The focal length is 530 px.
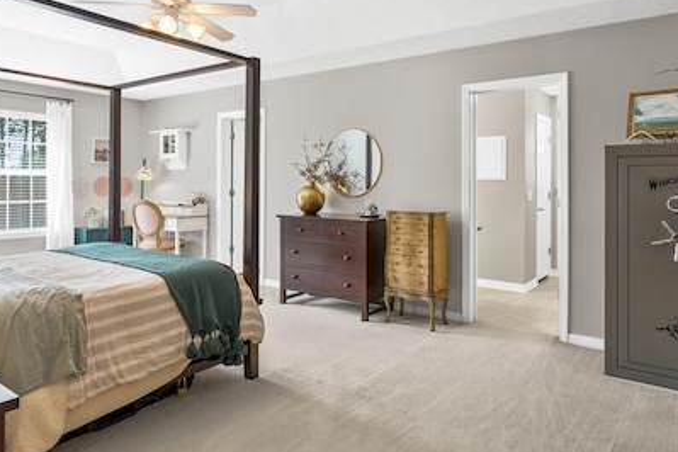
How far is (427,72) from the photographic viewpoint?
15.4 feet

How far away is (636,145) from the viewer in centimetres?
320

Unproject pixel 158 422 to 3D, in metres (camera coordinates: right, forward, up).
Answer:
(-0.90, 2.69, -0.96)

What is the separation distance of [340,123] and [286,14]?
4.43 ft

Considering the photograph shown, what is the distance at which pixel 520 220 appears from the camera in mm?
5954

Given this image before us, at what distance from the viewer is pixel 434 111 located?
4.69 meters

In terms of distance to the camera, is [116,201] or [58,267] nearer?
[58,267]

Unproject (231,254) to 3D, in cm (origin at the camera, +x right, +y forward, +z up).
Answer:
(-133, 652, -33)

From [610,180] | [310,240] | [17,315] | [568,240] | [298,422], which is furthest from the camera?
[310,240]

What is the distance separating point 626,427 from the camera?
2747mm

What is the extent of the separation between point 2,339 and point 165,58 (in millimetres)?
4153

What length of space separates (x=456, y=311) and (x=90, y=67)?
4.70m

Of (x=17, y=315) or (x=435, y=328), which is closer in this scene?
(x=17, y=315)

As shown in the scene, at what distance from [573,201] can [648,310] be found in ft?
3.41

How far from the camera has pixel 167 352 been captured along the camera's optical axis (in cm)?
268

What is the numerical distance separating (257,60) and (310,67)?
2.08m

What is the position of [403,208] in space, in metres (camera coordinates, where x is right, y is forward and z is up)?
(0.59, 4.97, 0.18)

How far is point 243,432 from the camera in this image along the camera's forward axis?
8.51ft

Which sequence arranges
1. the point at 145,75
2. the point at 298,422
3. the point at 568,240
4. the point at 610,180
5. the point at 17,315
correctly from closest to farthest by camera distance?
the point at 17,315 < the point at 298,422 < the point at 610,180 < the point at 568,240 < the point at 145,75

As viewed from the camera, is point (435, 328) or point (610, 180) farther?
point (435, 328)

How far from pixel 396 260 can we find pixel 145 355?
8.17ft

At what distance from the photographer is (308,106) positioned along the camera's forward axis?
547 cm

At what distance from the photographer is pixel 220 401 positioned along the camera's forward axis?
2.93m
